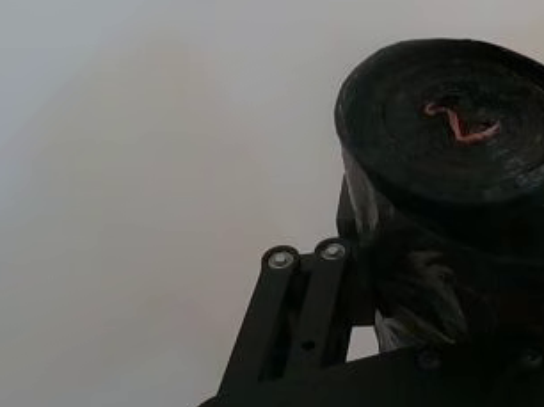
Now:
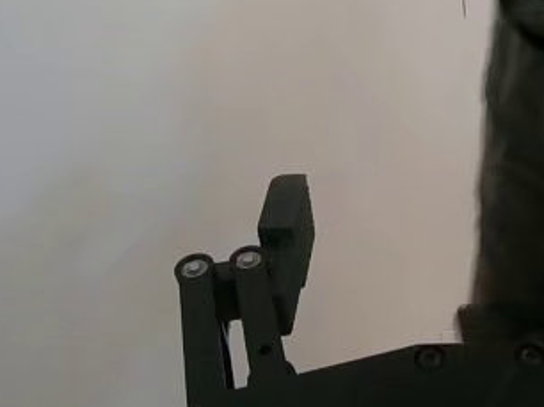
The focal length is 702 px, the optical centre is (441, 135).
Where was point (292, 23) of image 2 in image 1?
out of view
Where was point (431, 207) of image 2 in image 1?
out of view
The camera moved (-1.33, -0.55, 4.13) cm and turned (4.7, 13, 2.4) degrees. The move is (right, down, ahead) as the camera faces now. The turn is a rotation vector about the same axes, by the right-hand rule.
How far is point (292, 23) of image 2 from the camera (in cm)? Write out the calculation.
Same point in image 1: out of view, so can't triangulate
Estimated depth ~ 31.3 cm
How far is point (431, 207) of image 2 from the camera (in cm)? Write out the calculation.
Same point in image 1: out of view, so can't triangulate
Estimated depth ~ 42.4 cm
